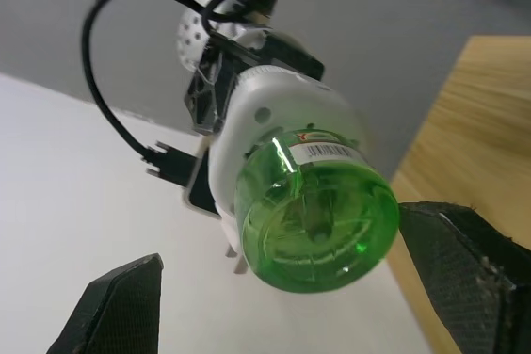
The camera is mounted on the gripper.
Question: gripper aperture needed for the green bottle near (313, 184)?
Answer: It measures about 4.4 centimetres.

